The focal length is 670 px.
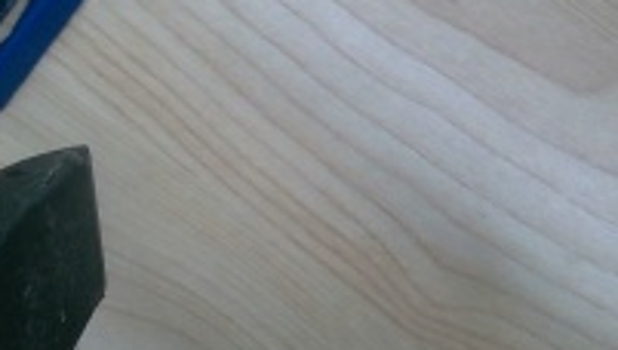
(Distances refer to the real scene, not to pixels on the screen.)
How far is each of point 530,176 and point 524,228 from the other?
1.3cm

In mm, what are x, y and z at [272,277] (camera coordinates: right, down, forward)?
(-9, 25, 162)

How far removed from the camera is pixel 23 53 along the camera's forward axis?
0.167 metres

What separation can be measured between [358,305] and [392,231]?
0.76 inches

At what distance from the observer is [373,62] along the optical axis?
0.541ft

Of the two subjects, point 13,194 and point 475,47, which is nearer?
point 13,194

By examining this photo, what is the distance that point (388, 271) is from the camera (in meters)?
0.160

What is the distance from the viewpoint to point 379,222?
0.529 ft

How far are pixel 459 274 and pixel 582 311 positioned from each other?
3.0 centimetres

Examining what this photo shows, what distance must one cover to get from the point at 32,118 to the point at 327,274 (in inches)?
3.30

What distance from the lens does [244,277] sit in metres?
0.163

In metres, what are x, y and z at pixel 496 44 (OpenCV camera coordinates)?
(0.047, -0.032, 0.163)

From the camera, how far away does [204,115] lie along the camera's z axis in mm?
167

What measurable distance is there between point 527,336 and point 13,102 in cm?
13.9

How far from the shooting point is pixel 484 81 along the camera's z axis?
162 mm

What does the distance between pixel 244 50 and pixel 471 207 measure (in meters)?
0.068

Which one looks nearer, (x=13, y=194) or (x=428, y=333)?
(x=13, y=194)

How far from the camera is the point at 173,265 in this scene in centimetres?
16.4

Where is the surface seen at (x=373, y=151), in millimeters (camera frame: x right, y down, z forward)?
(16, -6, 163)

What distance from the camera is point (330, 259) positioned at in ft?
0.530

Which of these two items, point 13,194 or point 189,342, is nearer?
point 13,194
